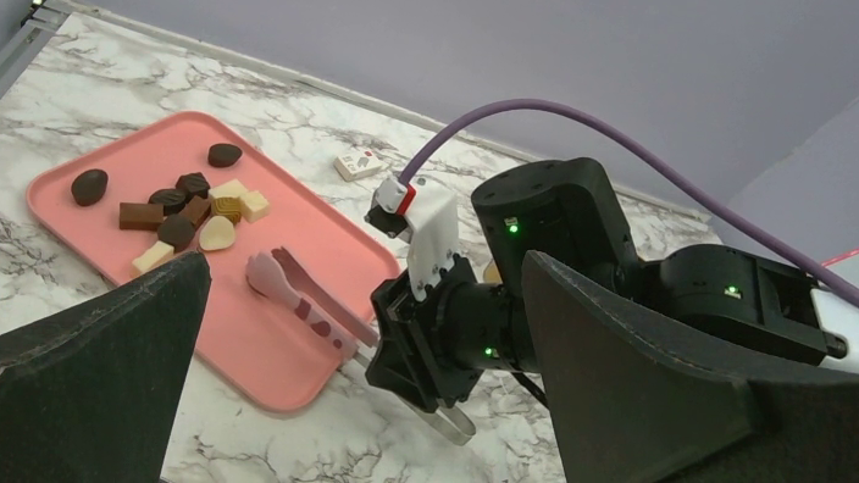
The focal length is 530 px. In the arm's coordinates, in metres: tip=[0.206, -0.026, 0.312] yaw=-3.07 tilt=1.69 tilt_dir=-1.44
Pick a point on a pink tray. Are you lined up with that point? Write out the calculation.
Pink tray: pixel (264, 349)
Spot straight below the gripper: below the image
Error right in the image ~ 0.025 m
Error up in the image ~ 0.148 m
Image right, in the arm's axes = (cos(yaw), sin(yaw)) = (cos(-3.07), sin(-3.07)) = (-0.997, -0.072)
Image up, in the arm's axes = (-sin(yaw), cos(yaw)) = (0.072, -0.997)
Move = error right * image right + error up * image up = 0.025 * (-0.997, -0.072) + 0.148 * (0.072, -0.997) = (-0.014, -0.149) m
Target = tip + move = (0.206, -0.026) + (-0.014, -0.149) = (0.192, -0.175) m
Length of the move = sqrt((-0.014)**2 + (-0.149)**2) = 0.150 m
Lined up (within 0.02 m)? 0.150 >= 0.02, so no
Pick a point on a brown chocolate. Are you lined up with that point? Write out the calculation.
Brown chocolate: pixel (177, 232)
Spot straight below the gripper: below the image
Error right in the image ~ -0.073 m
Error up in the image ~ 0.228 m
Image right, in the arm's axes = (cos(yaw), sin(yaw)) = (cos(-3.07), sin(-3.07)) = (-0.997, -0.072)
Image up, in the arm's axes = (-sin(yaw), cos(yaw)) = (0.072, -0.997)
Move = error right * image right + error up * image up = -0.073 * (-0.997, -0.072) + 0.228 * (0.072, -0.997) = (0.089, -0.222) m
Target = tip + move = (0.206, -0.026) + (0.089, -0.222) = (0.295, -0.248) m
Length of the move = sqrt(0.089**2 + (-0.222)**2) = 0.239 m
Lined up (within 0.02 m)? 0.239 >= 0.02, so no
